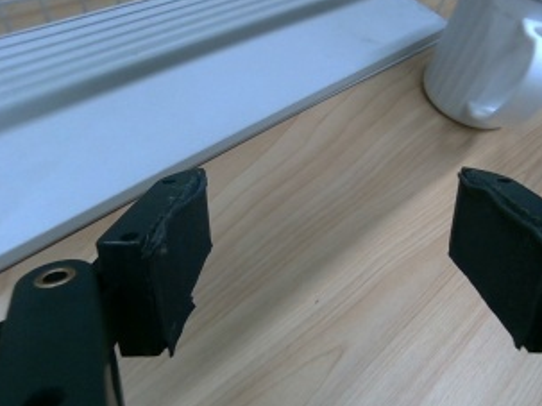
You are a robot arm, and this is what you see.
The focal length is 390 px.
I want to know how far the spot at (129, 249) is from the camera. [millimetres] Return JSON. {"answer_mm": 73}
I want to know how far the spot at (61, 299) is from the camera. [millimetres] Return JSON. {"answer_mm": 68}
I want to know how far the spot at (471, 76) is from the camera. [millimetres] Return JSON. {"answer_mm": 253}
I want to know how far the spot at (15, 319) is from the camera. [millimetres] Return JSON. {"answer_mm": 64}
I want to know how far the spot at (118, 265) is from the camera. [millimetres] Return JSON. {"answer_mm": 74}
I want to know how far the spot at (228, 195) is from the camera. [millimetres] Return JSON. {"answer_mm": 231}
